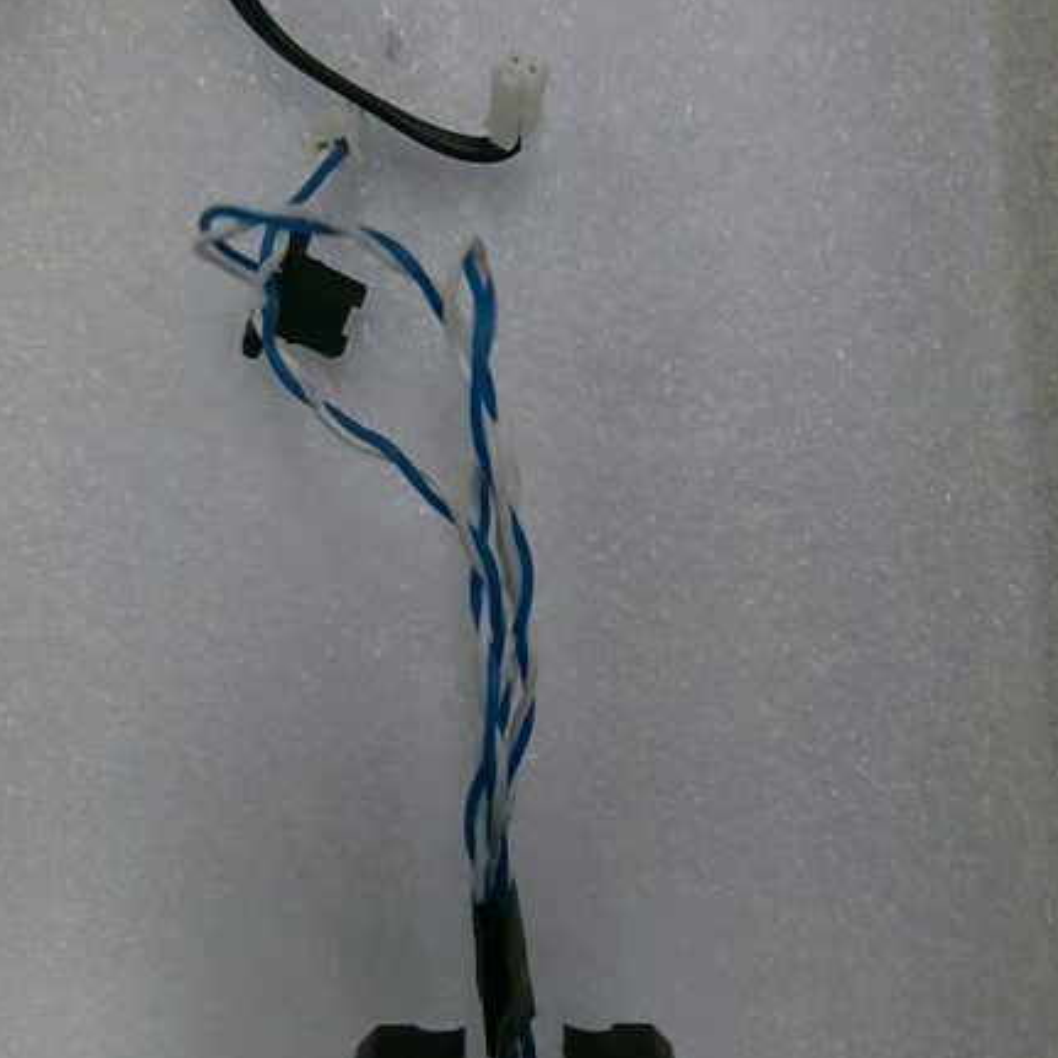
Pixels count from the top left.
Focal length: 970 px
Operator: What is the depth value of the white plug? No need to be exact.
Robot: 0.11 m.
Operator: So how long's the white plug? No need to be exact.
Robot: 0.01 m.
